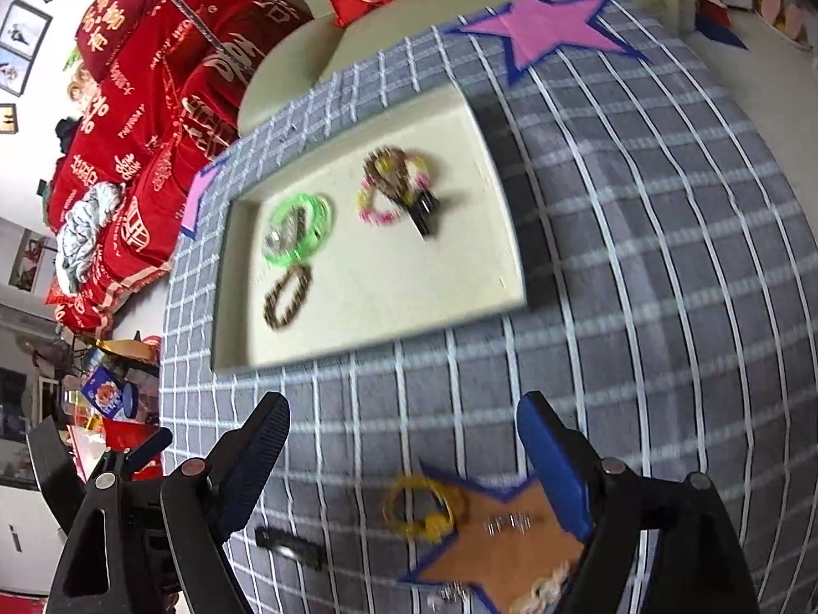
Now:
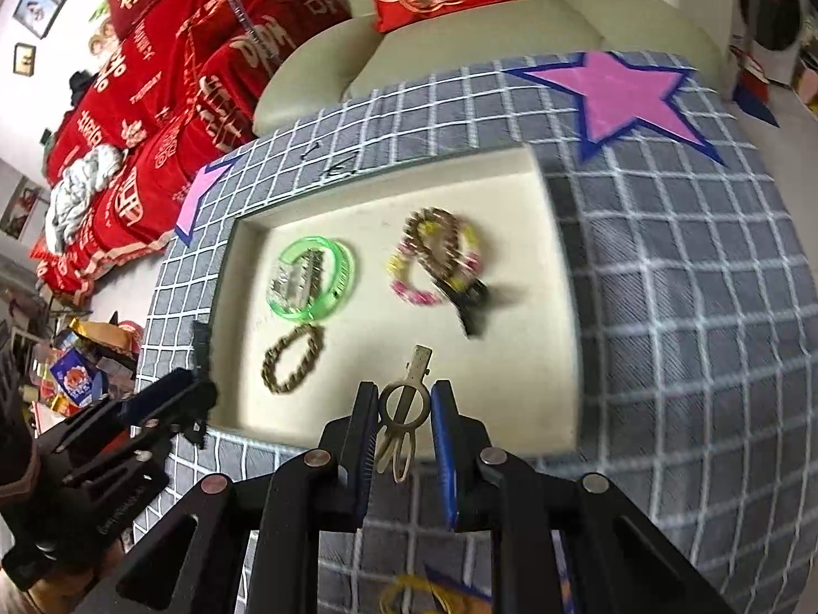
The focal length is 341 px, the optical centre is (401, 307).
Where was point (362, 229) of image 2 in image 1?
[334, 182]
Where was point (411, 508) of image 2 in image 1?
[399, 402]
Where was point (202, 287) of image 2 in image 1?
[210, 267]
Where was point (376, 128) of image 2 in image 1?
[339, 104]
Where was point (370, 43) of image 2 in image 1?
[332, 39]
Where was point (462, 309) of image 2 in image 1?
[417, 218]
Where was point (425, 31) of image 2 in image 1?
[380, 17]
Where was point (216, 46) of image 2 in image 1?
[192, 69]
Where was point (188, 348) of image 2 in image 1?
[203, 321]
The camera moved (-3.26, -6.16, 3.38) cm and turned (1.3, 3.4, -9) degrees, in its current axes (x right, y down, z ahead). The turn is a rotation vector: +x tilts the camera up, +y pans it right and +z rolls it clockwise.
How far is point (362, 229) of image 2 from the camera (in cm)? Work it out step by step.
Same point in image 1: (334, 182)
Lens distortion: too large to triangulate
Depth by eye ≈ 28.3 cm
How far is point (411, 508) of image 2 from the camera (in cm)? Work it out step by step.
Same point in image 1: (399, 402)
Lens distortion: too large to triangulate
Depth by eye ≈ 19.5 cm
